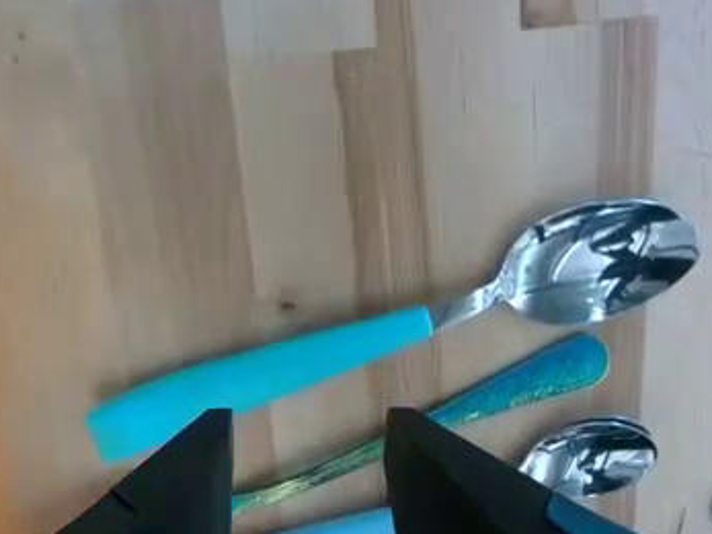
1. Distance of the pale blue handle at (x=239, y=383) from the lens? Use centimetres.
About 20.9 cm from the camera.
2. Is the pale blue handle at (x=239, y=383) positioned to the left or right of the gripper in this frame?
Pretty sure it's left.
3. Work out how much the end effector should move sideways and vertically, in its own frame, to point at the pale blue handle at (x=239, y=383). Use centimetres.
It's 1.8 cm to the left and 3.2 cm down.
